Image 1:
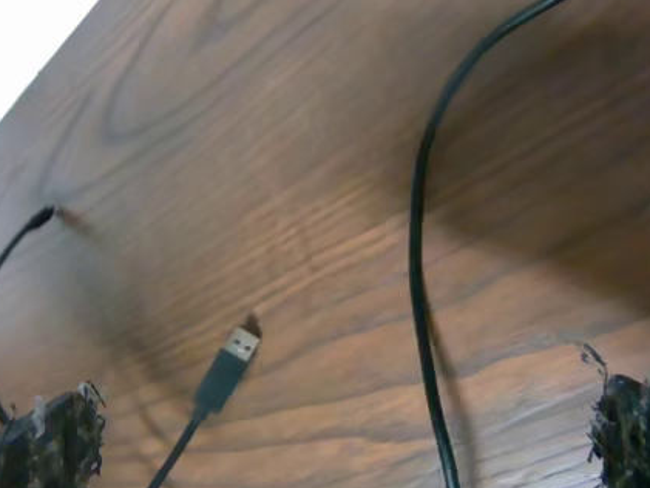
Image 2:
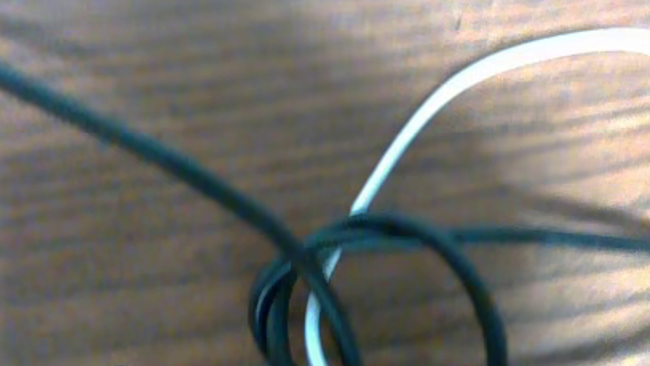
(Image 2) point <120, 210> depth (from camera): 12.4 centimetres
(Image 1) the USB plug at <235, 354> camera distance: 24.6 centimetres
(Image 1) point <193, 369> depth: 26.4 centimetres
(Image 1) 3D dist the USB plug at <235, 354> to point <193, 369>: 3.4 centimetres
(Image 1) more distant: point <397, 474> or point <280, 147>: point <280, 147>
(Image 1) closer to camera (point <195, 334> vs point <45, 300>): point <195, 334>
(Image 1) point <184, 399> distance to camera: 26.6 centimetres
